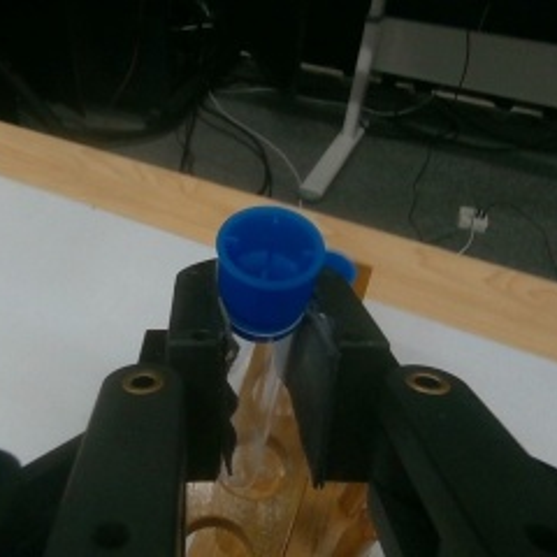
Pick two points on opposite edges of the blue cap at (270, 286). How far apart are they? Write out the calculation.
Actual size: about 2.2 cm
Opposite edges: (270, 207), (270, 337)
Size in the image = 337 - 207 = 130 px
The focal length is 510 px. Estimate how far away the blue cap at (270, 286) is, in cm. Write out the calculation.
Distance from the camera = focal length * actual size / size in the image = 510 * 2.2 / 130 = 8.6 cm
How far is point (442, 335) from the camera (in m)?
0.302
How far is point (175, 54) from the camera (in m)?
1.602
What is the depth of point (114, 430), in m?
0.061
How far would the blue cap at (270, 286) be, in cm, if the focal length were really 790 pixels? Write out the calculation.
Distance from the camera = focal length * actual size / size in the image = 790 * 2.2 / 130 = 13.4 cm
